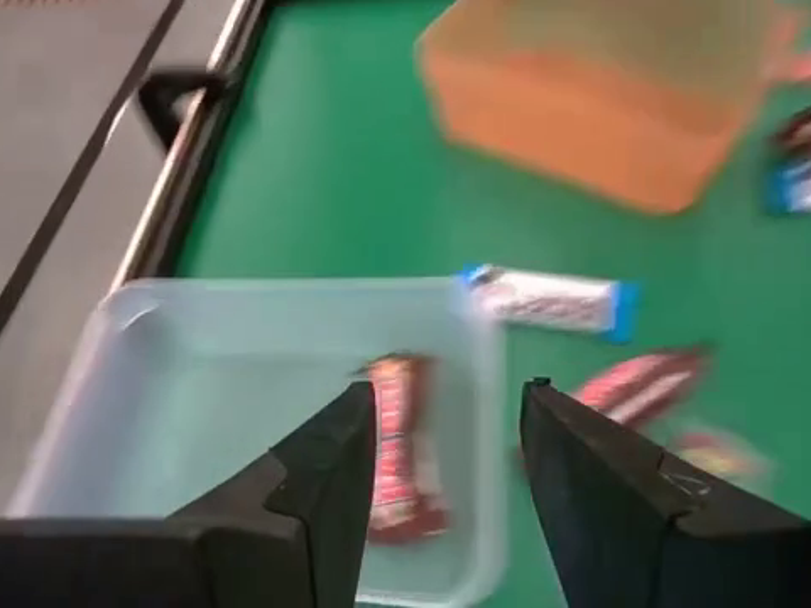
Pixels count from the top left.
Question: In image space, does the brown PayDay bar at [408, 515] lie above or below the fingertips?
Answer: below

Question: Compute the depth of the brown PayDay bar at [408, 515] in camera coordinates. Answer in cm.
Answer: 23.0 cm

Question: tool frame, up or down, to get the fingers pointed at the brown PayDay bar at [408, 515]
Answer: down

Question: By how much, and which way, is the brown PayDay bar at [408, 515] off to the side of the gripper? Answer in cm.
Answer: left 0.7 cm

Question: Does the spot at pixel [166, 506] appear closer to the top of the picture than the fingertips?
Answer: no

